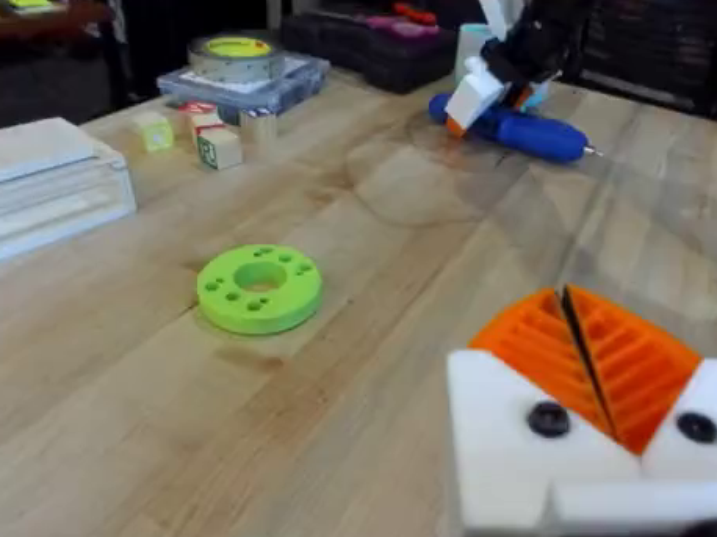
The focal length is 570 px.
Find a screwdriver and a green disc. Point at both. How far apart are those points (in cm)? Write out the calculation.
Screwdriver: pixel (542, 136), depth ≈ 65.7 cm
Green disc: pixel (260, 281), depth ≈ 43.5 cm
Difference in the image plane ≈ 30.9 cm
Depth difference = 65.7 - 43.5 = 22.2 cm
Total distance = √(difference in the image plane² + depth difference²) = √(30.9² + 22.2²) = 38.0 cm
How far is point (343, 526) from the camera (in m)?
0.29
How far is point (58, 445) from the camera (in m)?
0.32
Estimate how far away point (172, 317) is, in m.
0.41
